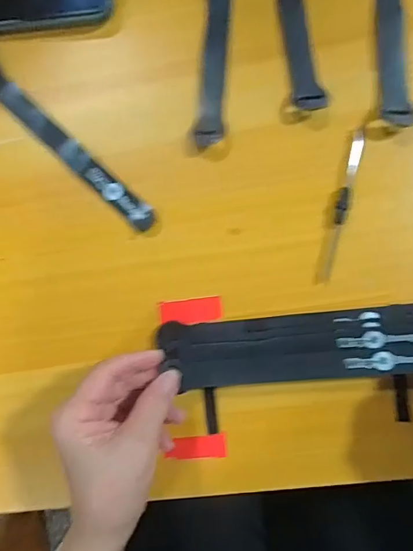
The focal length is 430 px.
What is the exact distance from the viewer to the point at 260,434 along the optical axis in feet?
1.088

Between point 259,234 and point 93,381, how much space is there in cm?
16.0

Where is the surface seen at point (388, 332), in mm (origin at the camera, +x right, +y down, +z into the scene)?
(130, 42, 315)

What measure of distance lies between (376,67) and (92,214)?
0.236 m

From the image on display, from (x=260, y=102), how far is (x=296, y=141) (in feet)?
0.129

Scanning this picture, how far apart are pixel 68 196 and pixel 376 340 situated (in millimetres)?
253

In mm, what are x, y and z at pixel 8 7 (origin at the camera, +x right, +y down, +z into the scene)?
(-359, -482, 781)

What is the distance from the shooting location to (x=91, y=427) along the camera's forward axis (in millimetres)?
259

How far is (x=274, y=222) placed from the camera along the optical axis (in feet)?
1.075

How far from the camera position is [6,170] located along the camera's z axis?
32.6cm

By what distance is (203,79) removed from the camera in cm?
33.6

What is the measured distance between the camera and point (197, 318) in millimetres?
325

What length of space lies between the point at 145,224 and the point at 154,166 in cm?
4.5

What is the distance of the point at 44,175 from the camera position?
12.93 inches

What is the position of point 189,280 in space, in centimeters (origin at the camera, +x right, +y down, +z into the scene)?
(-1.3, 0.4, 33.1)

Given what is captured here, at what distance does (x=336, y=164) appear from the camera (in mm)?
326

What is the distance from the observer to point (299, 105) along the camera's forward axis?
1.084ft

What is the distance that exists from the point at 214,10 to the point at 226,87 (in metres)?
0.062
